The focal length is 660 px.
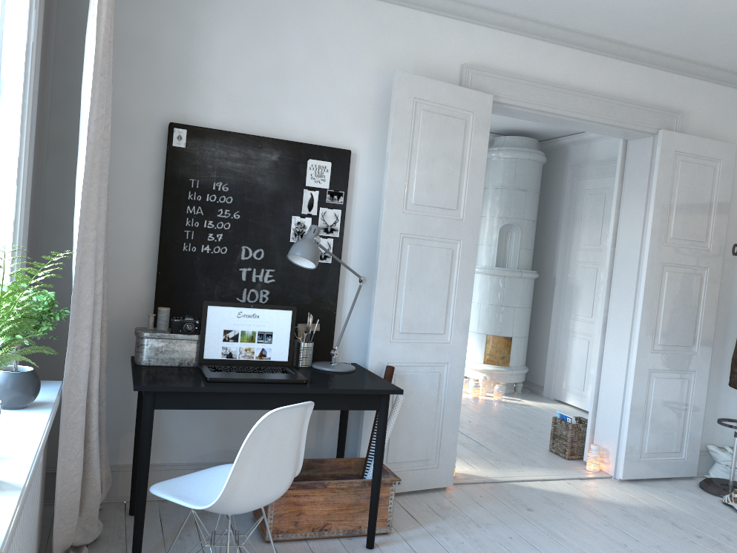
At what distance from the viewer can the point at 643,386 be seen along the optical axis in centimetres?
438

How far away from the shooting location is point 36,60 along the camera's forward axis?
2.40 meters

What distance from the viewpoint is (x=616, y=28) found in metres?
3.90

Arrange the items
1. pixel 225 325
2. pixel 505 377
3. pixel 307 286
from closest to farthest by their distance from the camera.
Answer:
pixel 225 325, pixel 307 286, pixel 505 377

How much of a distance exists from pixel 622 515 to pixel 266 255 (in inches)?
98.9

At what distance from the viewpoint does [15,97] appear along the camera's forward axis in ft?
7.43

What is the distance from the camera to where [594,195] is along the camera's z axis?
6.63 metres

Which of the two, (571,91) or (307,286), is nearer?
(307,286)

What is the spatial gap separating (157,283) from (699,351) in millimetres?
3598

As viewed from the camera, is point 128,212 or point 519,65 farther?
point 519,65

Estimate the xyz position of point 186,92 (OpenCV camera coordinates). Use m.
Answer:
(-0.91, -0.92, 3.31)

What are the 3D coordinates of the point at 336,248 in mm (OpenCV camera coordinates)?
(-174, -153, 3587)

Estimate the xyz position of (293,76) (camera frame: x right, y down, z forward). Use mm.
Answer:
(-397, -1056, 3498)

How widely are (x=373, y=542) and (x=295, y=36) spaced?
101 inches

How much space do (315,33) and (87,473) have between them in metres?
2.42

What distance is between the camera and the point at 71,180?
3.15m

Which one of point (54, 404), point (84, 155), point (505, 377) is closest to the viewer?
point (54, 404)

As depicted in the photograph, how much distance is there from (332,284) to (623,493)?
2.33 m

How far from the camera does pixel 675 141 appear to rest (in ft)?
14.2

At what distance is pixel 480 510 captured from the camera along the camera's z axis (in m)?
3.64

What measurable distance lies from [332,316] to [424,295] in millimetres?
537

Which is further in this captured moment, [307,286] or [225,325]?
[307,286]

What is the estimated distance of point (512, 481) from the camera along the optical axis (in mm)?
4178
